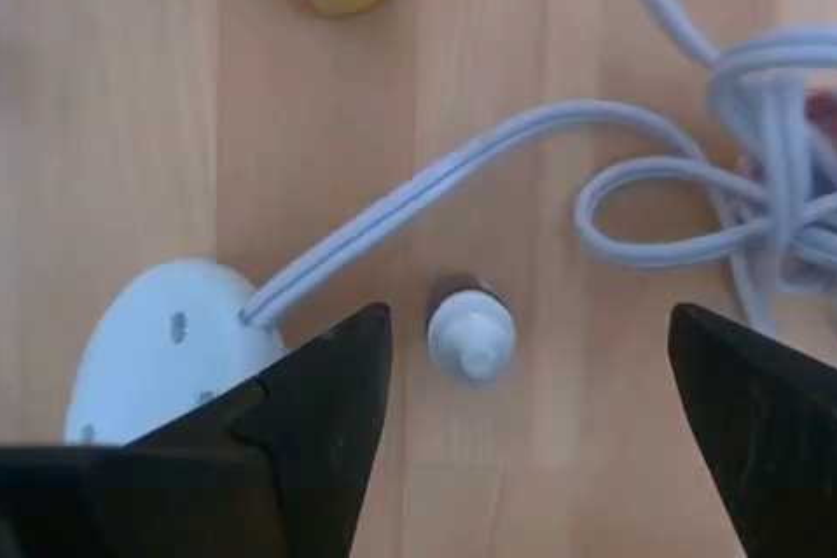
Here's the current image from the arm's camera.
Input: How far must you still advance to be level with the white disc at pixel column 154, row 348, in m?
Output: 0.006 m
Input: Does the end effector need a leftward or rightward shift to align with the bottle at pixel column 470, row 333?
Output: Left
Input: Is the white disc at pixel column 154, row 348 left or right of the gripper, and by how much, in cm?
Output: 7.5 cm to the left
